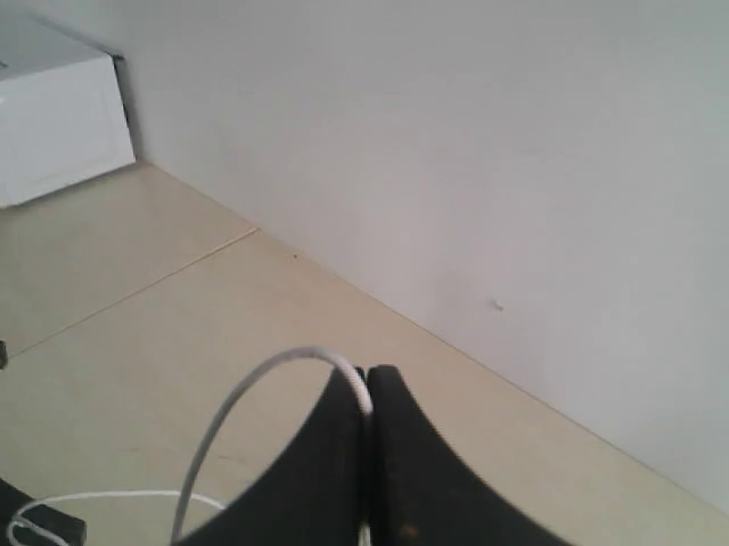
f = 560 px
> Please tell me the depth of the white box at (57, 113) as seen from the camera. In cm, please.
I'd say 110.5 cm.
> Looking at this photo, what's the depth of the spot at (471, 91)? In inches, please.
About 25.3 in.
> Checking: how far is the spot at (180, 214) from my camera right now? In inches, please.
Depth: 44.7 in.
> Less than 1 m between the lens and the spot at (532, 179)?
Yep
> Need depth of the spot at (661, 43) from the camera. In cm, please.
49.3 cm or so.
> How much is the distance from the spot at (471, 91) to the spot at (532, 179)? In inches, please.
approx 4.8 in
